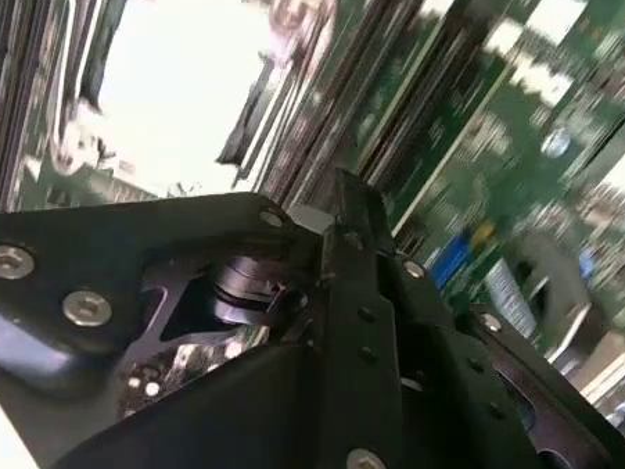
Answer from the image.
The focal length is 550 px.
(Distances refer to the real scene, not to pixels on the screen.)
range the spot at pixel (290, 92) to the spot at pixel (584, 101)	4 in
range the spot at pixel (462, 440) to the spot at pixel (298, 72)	5 in
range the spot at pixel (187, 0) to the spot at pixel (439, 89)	3 in
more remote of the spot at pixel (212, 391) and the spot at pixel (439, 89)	the spot at pixel (439, 89)
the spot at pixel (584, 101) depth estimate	7 in
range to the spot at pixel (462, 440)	3 in
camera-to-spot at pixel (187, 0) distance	6 in
